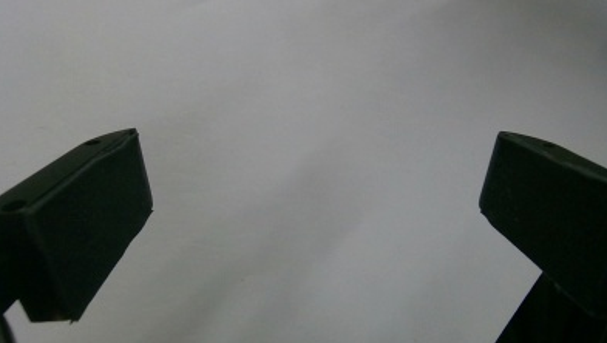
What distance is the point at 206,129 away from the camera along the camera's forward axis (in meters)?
0.192

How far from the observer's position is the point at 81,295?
0.065 metres

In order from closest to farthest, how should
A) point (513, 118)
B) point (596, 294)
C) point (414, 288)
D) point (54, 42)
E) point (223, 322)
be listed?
1. point (596, 294)
2. point (223, 322)
3. point (414, 288)
4. point (54, 42)
5. point (513, 118)

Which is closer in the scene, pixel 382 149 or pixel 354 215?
pixel 354 215

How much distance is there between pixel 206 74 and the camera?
211 millimetres

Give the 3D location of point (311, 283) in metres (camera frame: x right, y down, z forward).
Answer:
(0.004, 0.054, 0.161)

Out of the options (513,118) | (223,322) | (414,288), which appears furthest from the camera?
(513,118)

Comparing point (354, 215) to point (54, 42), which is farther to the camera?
point (54, 42)

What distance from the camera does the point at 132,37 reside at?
21.6 centimetres

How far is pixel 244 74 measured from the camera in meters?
0.216

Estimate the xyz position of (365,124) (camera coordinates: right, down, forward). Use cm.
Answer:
(3.9, -3.0, 21.4)

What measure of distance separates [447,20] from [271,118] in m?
0.184

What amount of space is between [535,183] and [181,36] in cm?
22.1

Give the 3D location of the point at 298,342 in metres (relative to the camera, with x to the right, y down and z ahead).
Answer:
(-0.002, 0.076, 0.148)

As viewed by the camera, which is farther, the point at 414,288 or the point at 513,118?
the point at 513,118

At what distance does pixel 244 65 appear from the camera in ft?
0.723

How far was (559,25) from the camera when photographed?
0.306m

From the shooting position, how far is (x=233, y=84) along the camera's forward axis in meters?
0.211

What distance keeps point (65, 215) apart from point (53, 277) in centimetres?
1.1

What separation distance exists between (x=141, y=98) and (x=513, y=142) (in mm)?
189

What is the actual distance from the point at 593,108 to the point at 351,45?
193 millimetres

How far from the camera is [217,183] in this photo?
0.583 feet

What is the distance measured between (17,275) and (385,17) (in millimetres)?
279
